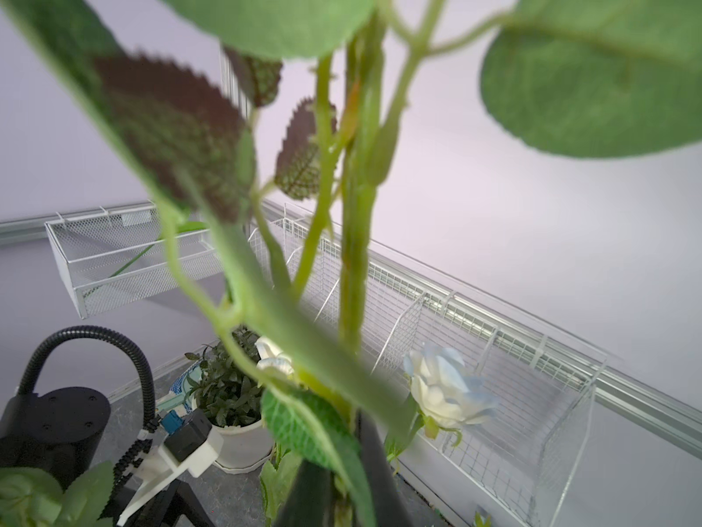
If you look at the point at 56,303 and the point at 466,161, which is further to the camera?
the point at 56,303

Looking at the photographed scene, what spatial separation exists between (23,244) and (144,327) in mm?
282

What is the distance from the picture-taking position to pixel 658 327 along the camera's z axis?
1.114 feet

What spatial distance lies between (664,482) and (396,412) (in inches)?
19.58

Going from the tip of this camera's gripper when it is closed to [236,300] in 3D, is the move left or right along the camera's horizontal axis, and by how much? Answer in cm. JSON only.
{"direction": "left", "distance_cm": 2.4}

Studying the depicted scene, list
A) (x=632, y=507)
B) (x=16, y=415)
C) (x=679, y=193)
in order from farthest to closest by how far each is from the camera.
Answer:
(x=632, y=507) → (x=679, y=193) → (x=16, y=415)

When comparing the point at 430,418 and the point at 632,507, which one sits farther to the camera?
the point at 632,507

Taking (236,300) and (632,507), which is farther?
(632,507)

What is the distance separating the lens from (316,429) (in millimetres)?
71

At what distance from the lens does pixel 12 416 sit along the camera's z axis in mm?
220

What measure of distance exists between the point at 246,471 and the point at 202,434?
1.171 ft

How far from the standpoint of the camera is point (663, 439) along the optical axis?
36.2 cm

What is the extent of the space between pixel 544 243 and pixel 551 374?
0.518 ft

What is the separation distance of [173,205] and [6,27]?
63.0 cm

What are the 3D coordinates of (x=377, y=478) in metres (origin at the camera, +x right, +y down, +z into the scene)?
(0.005, 0.044, 0.066)

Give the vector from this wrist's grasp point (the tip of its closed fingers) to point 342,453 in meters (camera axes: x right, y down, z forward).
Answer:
(0.002, -0.009, -0.028)

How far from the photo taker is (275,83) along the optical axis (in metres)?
0.069

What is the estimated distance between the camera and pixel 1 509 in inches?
7.68

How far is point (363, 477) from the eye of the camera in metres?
0.066

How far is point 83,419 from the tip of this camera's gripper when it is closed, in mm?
284

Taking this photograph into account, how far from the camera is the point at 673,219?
1.012ft

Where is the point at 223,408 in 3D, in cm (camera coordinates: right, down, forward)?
(-22.1, 23.2, 50.3)

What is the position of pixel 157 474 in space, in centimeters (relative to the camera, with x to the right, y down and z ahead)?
(-18.8, 18.9, 27.9)

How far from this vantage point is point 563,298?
0.390 meters

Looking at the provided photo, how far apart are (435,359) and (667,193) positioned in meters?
0.286

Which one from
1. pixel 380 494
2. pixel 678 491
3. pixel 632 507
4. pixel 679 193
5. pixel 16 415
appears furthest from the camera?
pixel 632 507

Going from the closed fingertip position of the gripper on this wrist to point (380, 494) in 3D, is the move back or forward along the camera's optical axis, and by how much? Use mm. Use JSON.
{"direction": "back", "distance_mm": 34}
